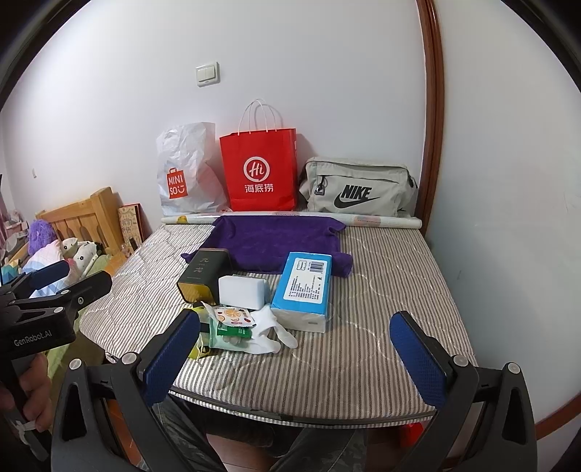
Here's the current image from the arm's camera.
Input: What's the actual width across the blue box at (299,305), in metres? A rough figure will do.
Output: 0.09 metres.
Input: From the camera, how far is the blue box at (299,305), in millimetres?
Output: 350 millimetres.
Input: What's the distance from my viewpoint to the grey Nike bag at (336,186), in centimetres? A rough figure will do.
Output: 66 centimetres.
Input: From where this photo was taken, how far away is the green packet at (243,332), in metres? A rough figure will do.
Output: 0.33 metres.
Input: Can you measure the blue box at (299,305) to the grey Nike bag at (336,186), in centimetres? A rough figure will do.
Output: 43 centimetres.
